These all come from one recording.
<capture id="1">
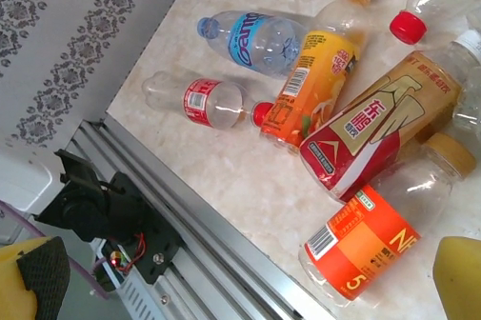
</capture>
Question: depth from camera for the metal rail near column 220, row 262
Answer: 438 millimetres

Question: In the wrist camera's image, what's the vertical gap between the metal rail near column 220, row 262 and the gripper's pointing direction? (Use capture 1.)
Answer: down: 274 millimetres

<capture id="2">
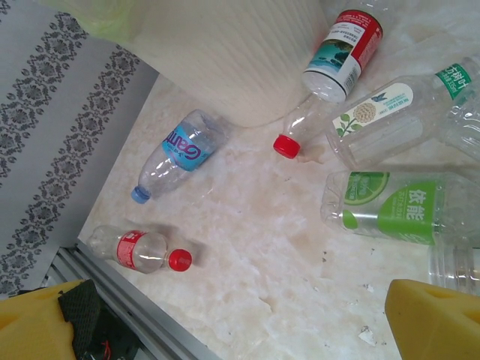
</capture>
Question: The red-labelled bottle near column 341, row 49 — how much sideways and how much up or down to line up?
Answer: right: 121 millimetres, up: 65 millimetres

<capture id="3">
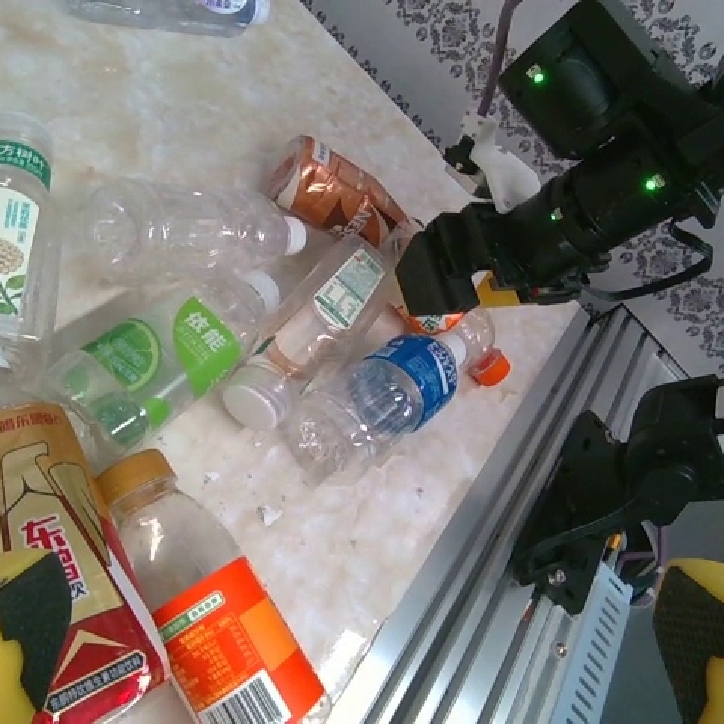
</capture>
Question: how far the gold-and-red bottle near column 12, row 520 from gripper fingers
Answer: 203 millimetres

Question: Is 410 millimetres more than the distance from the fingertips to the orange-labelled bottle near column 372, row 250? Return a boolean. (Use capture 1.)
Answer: true

